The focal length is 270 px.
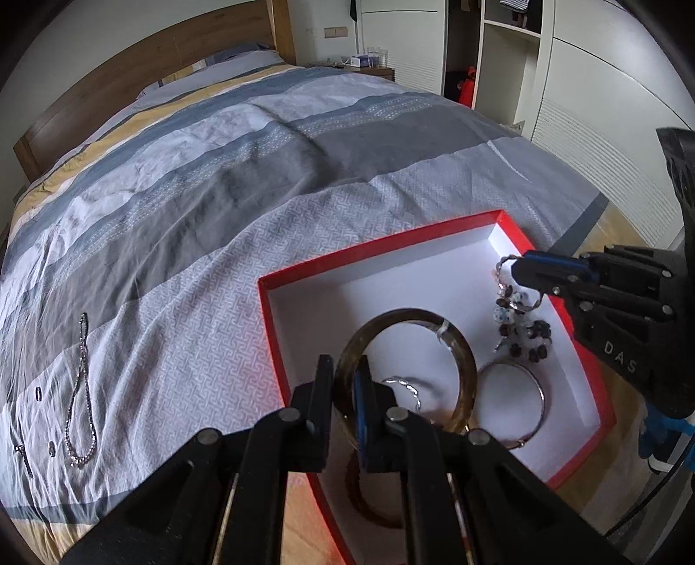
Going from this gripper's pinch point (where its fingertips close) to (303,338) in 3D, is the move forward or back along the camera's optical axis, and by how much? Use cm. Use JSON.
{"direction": "forward", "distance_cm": 5.5}

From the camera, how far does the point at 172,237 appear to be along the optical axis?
251mm

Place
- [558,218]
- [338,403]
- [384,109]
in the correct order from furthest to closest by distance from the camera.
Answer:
1. [384,109]
2. [558,218]
3. [338,403]

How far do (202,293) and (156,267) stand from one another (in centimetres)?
8.6

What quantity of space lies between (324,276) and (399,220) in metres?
0.09

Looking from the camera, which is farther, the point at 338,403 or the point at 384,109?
the point at 384,109

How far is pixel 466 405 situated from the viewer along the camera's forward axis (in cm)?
11.5

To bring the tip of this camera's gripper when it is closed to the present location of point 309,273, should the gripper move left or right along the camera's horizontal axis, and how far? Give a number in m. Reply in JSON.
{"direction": "left", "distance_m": 0.023}

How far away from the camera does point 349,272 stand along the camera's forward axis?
0.20 meters

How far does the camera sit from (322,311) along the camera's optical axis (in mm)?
195

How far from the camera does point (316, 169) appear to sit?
0.28m

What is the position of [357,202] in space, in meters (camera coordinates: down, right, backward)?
(-0.087, 0.013, -0.248)

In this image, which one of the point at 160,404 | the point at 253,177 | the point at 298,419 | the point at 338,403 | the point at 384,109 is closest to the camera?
the point at 298,419

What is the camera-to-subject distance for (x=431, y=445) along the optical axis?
0.06 metres

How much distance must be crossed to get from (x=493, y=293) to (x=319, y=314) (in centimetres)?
14.1

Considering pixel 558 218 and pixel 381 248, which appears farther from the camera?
pixel 558 218

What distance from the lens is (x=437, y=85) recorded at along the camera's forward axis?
3.362 feet

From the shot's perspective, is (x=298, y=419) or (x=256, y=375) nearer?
(x=298, y=419)

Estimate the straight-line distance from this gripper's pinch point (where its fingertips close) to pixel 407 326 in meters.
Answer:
0.07

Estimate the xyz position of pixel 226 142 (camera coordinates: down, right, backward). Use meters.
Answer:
(-0.266, -0.207, -0.385)

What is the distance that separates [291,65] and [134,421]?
1359 millimetres

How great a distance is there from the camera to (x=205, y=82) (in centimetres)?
81.6

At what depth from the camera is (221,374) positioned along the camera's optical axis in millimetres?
174

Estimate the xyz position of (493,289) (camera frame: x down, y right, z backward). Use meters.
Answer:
(-0.003, 0.123, -0.196)

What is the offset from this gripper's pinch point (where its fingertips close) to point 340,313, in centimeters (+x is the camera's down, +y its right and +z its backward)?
(-2.0, -0.3, -6.4)

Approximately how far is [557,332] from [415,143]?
29.8 centimetres

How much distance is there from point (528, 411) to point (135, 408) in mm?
310
